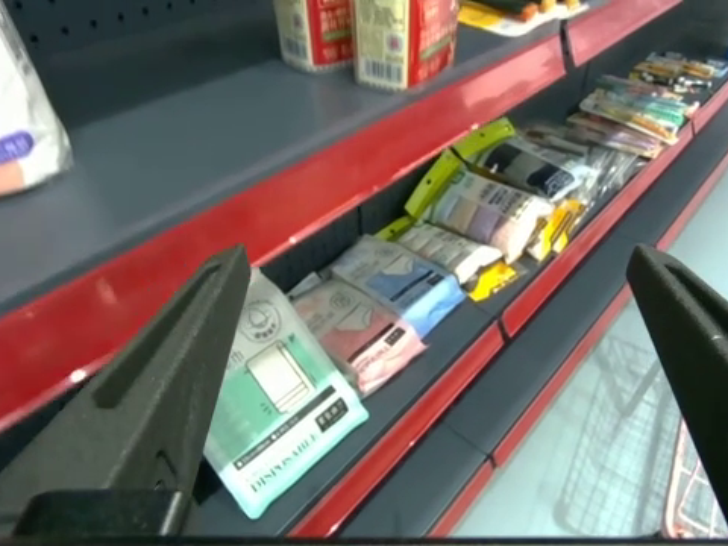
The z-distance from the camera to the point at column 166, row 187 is 0.28 m.
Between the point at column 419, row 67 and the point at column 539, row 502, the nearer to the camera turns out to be the point at column 419, row 67.
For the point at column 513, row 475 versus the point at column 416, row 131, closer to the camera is the point at column 416, row 131.
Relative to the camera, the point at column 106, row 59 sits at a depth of 0.44 m.
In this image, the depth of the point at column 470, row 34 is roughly 0.44 m.
